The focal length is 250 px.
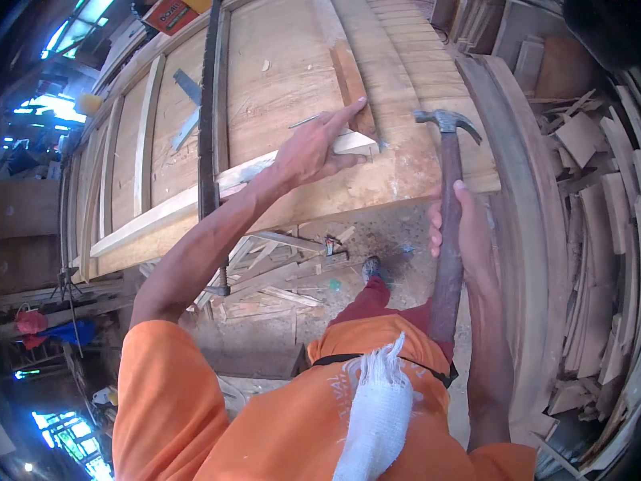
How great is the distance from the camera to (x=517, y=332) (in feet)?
3.08

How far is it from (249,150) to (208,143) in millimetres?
87

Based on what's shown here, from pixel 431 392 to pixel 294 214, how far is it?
1.305 feet

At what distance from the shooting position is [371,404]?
15.0 centimetres

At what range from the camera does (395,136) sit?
37.9cm

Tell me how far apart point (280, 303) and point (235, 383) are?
633mm

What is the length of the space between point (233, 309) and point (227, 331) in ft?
0.72

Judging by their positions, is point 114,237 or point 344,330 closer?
point 344,330

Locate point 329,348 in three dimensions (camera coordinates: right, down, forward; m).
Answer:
(0.019, 0.212, 0.455)

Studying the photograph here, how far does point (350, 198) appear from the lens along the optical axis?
40.1cm

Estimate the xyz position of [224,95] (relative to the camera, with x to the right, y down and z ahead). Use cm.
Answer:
(-22.0, -34.3, 47.2)

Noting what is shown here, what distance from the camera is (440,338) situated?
285mm

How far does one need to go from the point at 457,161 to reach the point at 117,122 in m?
1.14

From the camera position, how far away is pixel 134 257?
600 millimetres

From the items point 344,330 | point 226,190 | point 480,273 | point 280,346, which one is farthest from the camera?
point 280,346

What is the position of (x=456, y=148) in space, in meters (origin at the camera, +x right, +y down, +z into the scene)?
(0.193, -0.132, 0.293)

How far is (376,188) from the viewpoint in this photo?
0.39 meters

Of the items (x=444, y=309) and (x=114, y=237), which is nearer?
(x=444, y=309)

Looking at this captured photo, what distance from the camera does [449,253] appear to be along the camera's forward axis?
0.29 metres

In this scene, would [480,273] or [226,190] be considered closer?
[480,273]

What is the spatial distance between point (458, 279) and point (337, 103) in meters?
0.36

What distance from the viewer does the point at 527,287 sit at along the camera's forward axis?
888mm

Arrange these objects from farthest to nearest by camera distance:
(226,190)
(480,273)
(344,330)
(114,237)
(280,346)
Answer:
(280,346)
(114,237)
(344,330)
(226,190)
(480,273)
